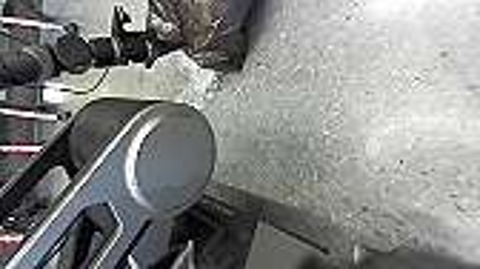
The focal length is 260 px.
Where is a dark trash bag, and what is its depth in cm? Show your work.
Location: (201, 24)
Endpoints: (155, 35), (244, 35)
Size in the image = 244 - 155 = 89 px
Actual size ~ 19.0 cm
Depth = focal length * actual size / size in the image = 260 * 19.0 / 89 = 55.5 cm
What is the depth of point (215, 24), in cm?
52.4
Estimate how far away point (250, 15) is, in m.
0.584
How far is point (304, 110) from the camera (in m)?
0.492
